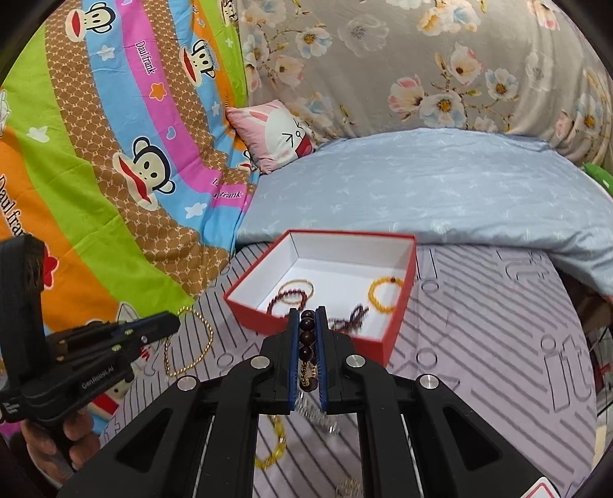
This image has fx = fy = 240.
Depth reading at point column 507, row 321?
[a] 218 millimeters
[b] 462 millimeters
[a] 218 millimeters

Depth reading at point column 254, row 255?
[a] 516 millimeters
[b] 192 millimeters
[c] 315 millimeters
[d] 117 millimeters
[a] 516 millimeters

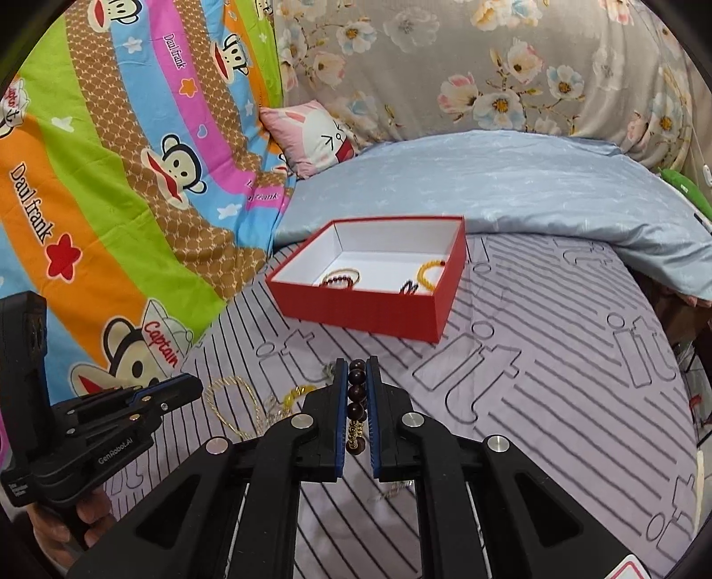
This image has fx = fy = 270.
Depth reading at point column 266, row 330?
[a] 374 millimeters
[b] 557 millimeters
[a] 374 millimeters

Depth reading at point column 455, row 132?
[a] 974 millimeters
[b] 564 millimeters
[c] 1680 millimeters
[d] 327 millimeters
[a] 974 millimeters

